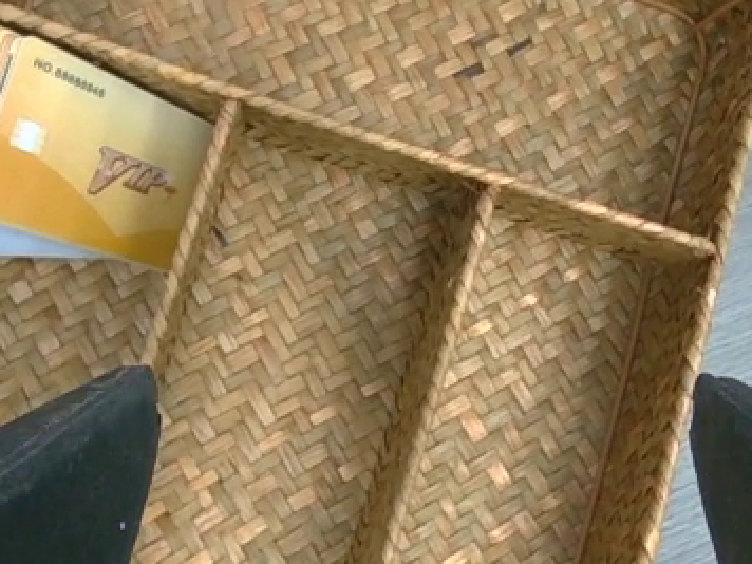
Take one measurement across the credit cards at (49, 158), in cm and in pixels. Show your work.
Real size ~ 6.5 cm
Endpoints: (40, 257), (61, 49)
Apparent size = sqrt((61 - 40)**2 + (257 - 49)**2) = 209 px
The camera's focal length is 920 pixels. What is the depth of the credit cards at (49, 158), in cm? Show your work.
Depth = focal length * real size / apparent size = 920 * 6.5 / 209 = 28.6 cm
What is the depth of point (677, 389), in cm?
30.3
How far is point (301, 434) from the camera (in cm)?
33.2
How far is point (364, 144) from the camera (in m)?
0.289
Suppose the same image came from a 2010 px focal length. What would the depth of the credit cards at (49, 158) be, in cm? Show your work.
Depth = focal length * real size / apparent size = 2010 * 6.5 / 209 = 62.5 cm
